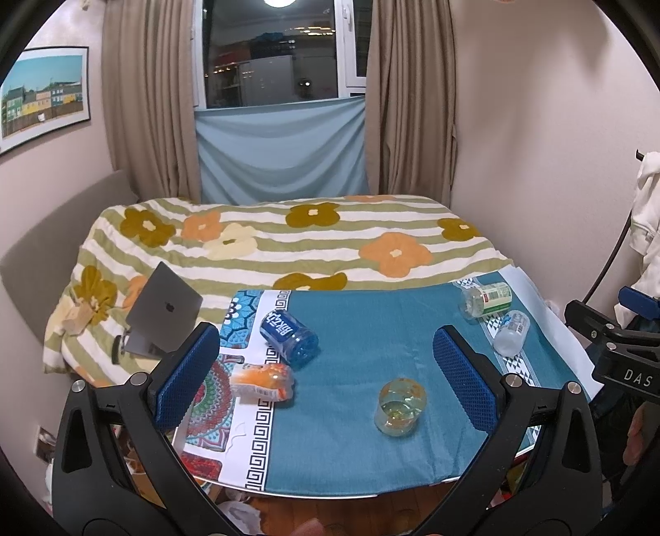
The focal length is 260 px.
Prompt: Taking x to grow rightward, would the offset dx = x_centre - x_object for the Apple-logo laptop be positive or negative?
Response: positive

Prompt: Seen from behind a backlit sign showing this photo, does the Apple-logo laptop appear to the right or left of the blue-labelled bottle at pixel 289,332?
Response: right

